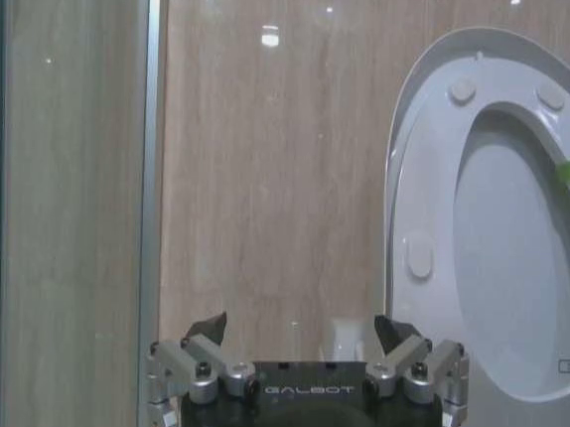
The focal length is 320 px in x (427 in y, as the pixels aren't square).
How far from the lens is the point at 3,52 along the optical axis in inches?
12.99

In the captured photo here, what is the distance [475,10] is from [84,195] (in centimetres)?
91.4

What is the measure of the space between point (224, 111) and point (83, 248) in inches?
14.11

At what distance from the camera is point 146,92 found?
2.202ft

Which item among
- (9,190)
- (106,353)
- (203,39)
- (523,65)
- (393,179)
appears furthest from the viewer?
(203,39)

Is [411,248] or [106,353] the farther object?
[106,353]

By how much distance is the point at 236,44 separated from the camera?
0.720 metres

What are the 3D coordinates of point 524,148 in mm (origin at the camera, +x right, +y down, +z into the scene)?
(366, -75, 485)

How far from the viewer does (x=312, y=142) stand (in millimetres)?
726

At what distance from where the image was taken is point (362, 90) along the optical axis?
0.734m

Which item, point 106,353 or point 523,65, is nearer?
point 523,65

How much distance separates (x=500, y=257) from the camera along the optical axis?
0.466m

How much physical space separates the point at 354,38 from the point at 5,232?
0.674m

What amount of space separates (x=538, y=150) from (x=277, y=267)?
48.8 cm

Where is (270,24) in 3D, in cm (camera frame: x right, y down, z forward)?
(-3.2, -31.6, 72.4)

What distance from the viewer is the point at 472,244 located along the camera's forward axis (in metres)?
0.466

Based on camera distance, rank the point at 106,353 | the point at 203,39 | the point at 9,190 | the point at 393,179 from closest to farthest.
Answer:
the point at 9,190 → the point at 393,179 → the point at 106,353 → the point at 203,39

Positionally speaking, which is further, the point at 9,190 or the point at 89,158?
the point at 89,158

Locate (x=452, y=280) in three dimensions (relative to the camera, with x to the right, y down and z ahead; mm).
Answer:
(206, 62, 391)

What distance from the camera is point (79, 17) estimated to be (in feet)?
2.257

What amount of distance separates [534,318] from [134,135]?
731 millimetres

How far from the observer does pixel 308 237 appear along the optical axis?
0.719 meters

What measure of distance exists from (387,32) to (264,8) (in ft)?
0.925
